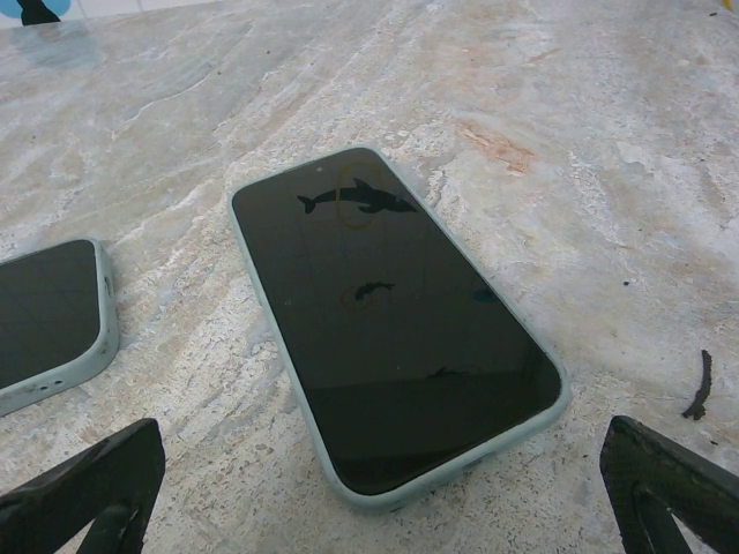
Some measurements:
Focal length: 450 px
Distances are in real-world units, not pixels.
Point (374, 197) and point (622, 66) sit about 19.1 cm from each other.
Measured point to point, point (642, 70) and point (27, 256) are 33.0 cm apart.
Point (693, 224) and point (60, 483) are 21.0 cm apart.
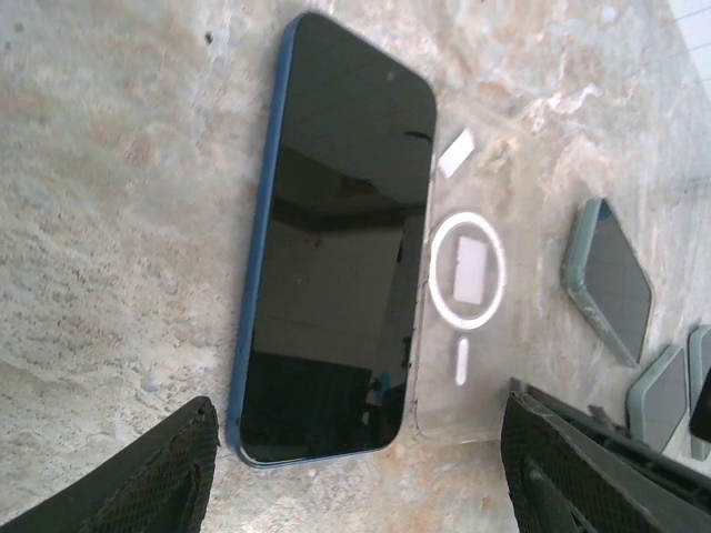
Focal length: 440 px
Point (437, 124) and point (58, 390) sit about 17.1 cm from each other.
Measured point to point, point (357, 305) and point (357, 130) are 6.1 cm apart.
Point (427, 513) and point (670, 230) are 42.0 cm apart.
